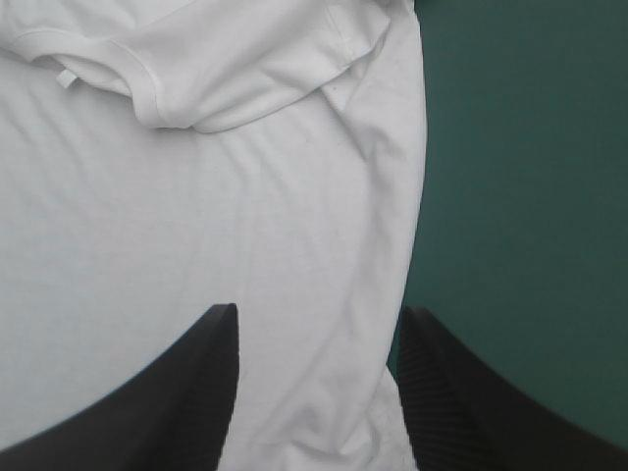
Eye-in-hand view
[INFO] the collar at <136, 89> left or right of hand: left
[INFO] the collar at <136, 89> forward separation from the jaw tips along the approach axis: 0.286 m
